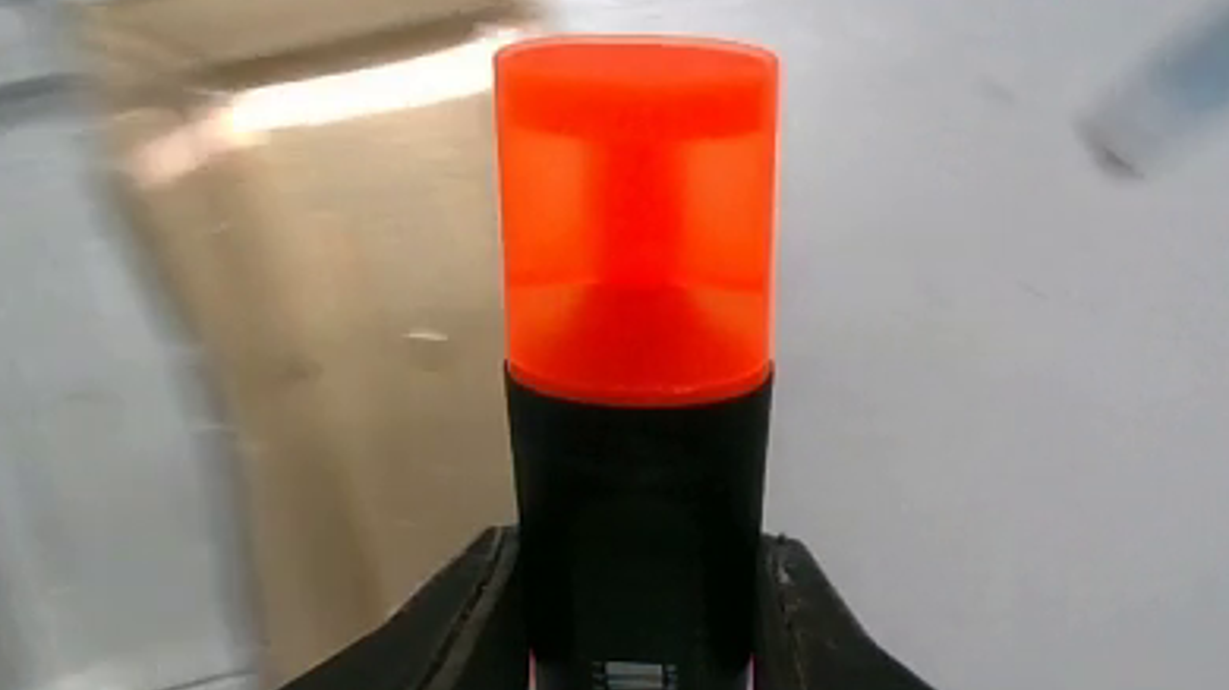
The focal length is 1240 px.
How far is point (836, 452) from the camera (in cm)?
31.2
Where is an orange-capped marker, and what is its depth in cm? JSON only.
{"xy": [631, 140], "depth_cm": 11.0}
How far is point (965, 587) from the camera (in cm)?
32.3
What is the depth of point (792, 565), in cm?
13.0
